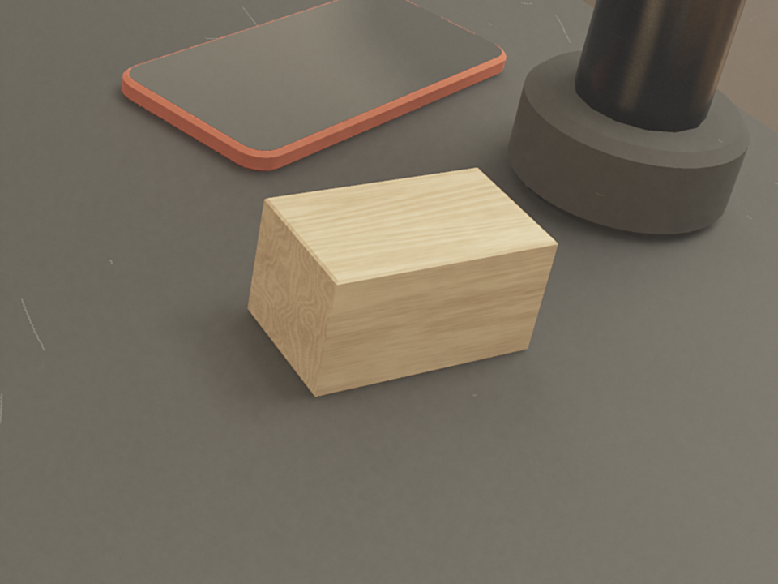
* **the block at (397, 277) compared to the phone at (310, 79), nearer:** block
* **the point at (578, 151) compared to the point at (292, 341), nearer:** point at (292, 341)
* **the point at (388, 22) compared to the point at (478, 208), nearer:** point at (478, 208)
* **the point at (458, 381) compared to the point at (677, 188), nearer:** point at (458, 381)
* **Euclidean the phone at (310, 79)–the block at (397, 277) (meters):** 0.176
